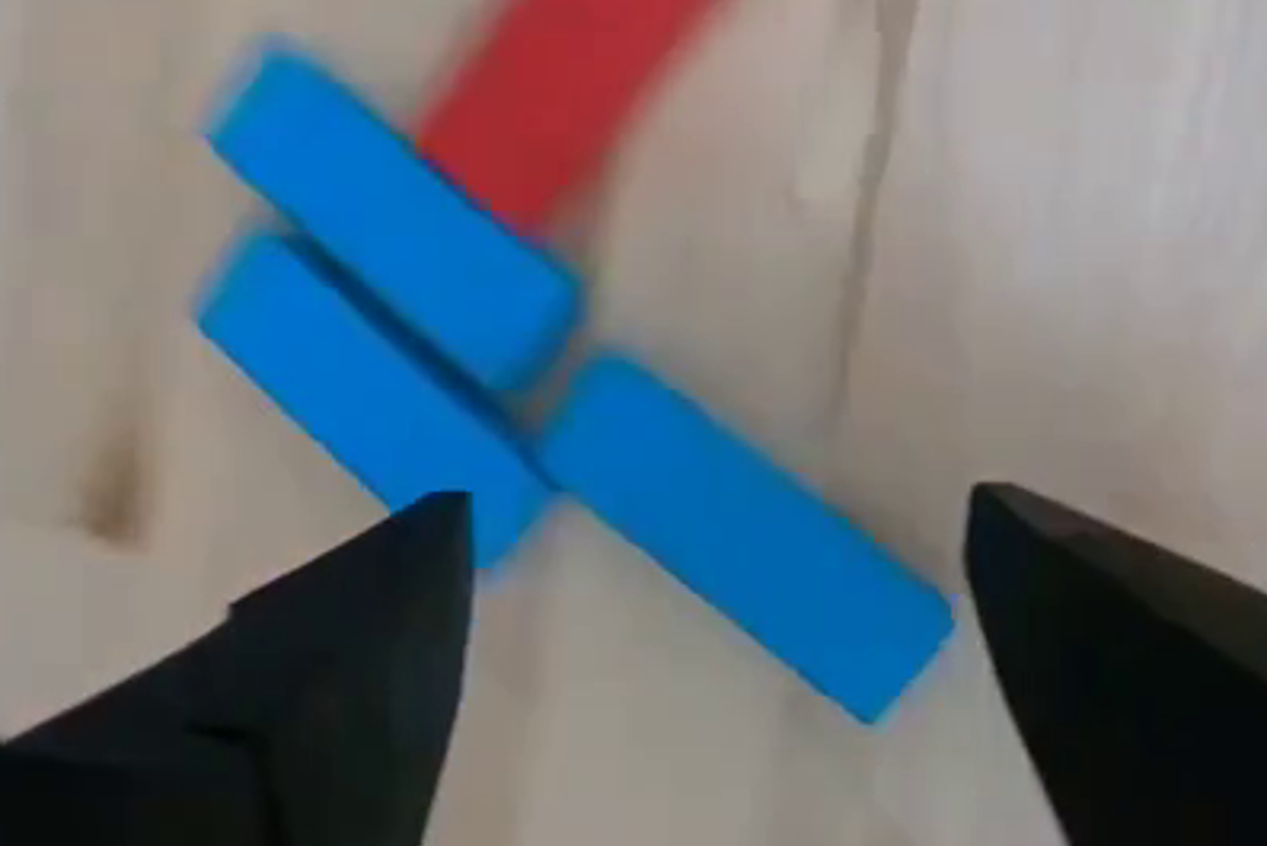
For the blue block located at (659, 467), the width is 2.4 cm.
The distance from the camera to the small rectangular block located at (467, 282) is 18.0 cm.
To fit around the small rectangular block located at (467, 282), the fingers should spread 2.4 cm.
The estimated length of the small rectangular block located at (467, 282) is 7.5 cm.
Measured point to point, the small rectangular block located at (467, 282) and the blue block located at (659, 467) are 4.6 cm apart.
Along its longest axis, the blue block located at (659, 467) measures 7.2 cm.
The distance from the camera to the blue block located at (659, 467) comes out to 17.2 cm.
